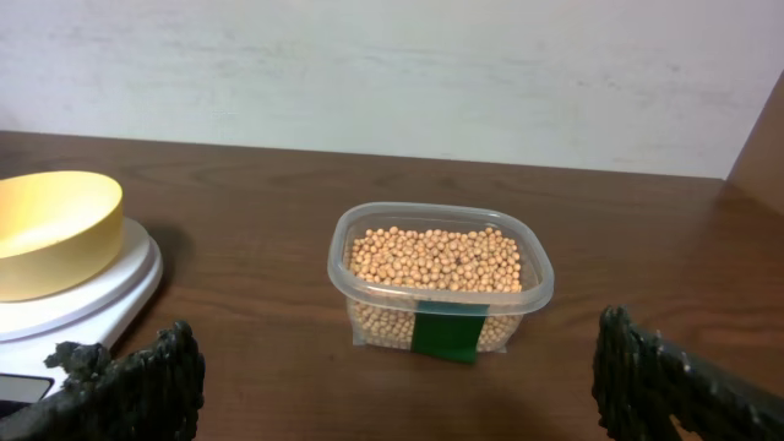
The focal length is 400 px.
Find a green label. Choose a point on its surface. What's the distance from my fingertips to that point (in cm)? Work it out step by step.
Where the fingertips would meet: pixel (387, 364), depth ≈ 9.5 cm
Green label: pixel (445, 338), depth ≈ 28.2 cm
Ahead = object depth − fingertip depth = 28.2 − 9.5 = 18.7 cm
Right of the fingertips ≈ 4.1 cm
Down from the fingertips ≈ 5.1 cm
Distance = √(ahead² + right² + down²) = √(18.7² + 4.1² + 5.1²) = 19.8 cm
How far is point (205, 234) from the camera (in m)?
0.414
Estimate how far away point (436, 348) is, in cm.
29.1
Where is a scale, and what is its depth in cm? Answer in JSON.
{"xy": [86, 314], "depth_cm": 27.3}
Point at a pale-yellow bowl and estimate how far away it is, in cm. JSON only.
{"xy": [61, 206], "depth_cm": 33.0}
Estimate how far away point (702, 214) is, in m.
0.512
